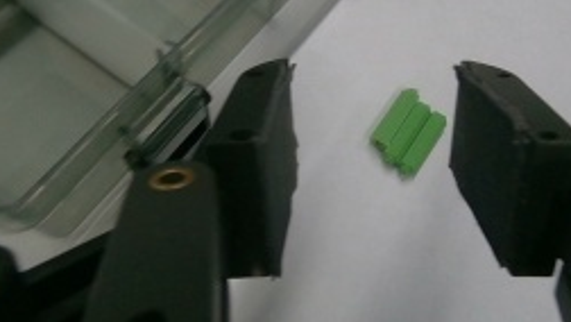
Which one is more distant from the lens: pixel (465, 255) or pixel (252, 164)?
Pixel (465, 255) lies farther out.
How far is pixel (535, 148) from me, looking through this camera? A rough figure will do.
8 centimeters.
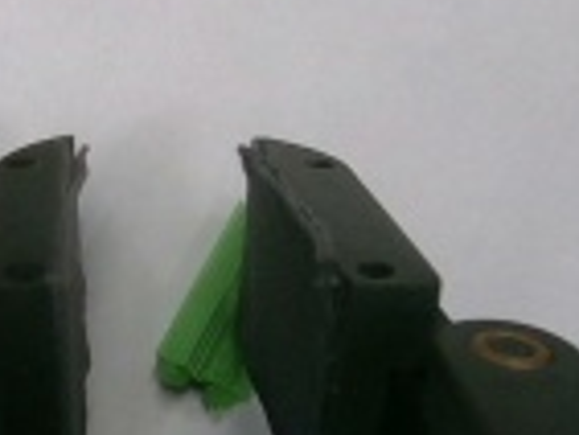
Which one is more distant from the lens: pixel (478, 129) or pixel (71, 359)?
Pixel (478, 129) lies farther out.
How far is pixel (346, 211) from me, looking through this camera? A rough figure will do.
9 centimeters.
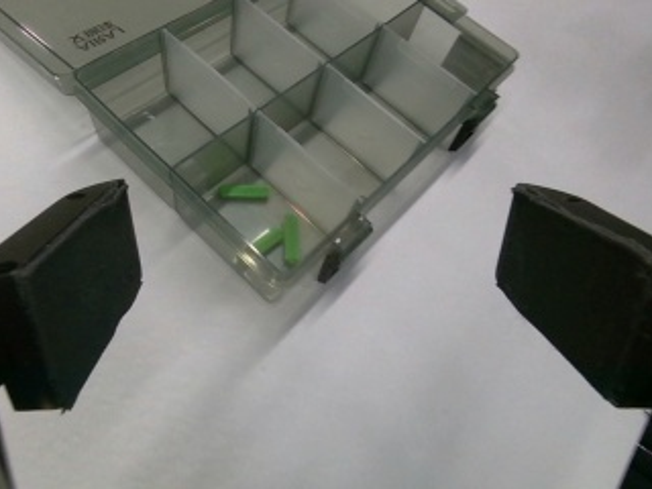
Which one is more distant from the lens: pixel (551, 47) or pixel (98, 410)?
Pixel (551, 47) lies farther out.
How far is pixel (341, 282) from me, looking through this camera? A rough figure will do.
21 centimeters.
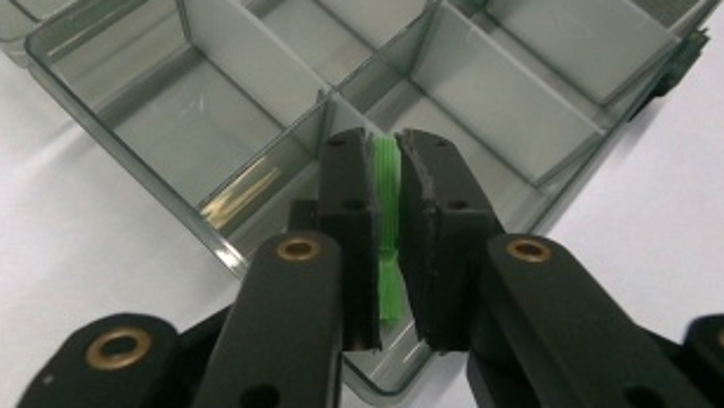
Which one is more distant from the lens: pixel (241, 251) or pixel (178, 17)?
Pixel (178, 17) lies farther out.
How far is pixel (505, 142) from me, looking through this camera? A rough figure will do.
18 centimeters.
